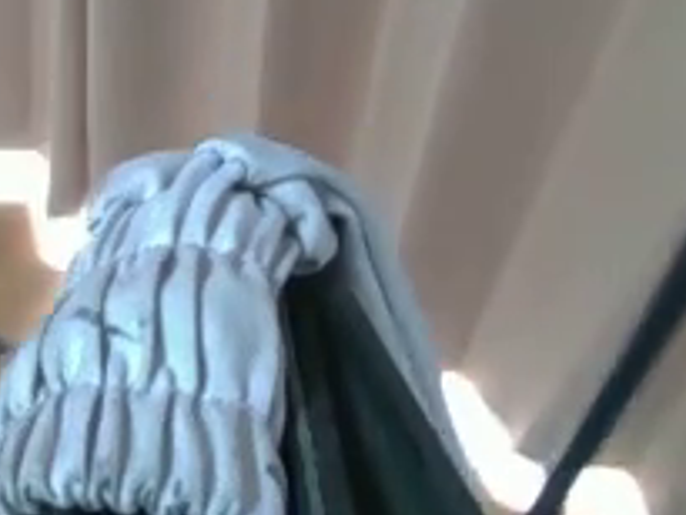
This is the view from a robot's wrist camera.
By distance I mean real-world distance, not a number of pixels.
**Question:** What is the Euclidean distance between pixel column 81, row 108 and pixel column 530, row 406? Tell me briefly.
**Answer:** ~22.1 inches

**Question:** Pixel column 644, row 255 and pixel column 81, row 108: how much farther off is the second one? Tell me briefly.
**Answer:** 6.5 inches farther.

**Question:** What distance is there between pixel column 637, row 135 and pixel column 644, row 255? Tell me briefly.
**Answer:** approx 4.6 inches

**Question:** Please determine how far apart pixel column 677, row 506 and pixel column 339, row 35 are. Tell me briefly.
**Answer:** ~21.8 inches

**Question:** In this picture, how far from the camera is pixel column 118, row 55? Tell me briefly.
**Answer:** 42.5 inches from the camera.

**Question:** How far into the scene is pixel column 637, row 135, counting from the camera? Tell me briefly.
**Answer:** I'd say 36.2 inches.

